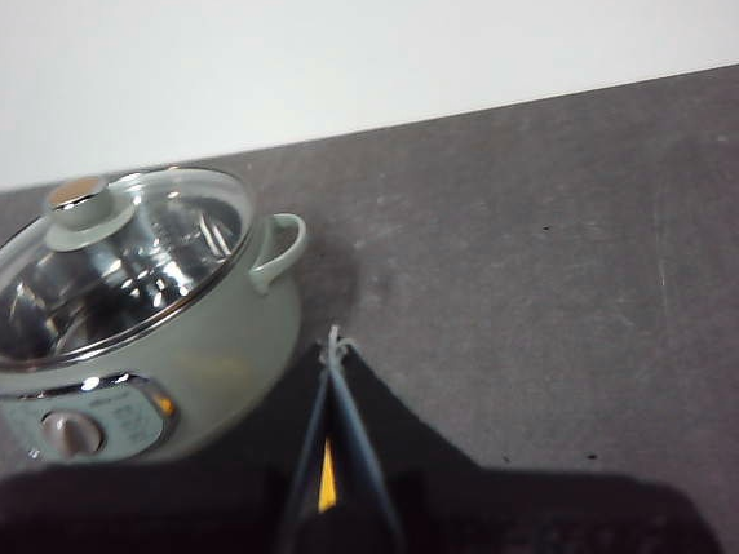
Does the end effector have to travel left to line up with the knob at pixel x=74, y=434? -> yes
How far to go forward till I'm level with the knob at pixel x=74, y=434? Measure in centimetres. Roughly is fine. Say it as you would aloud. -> twenty centimetres
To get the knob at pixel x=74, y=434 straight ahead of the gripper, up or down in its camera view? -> down
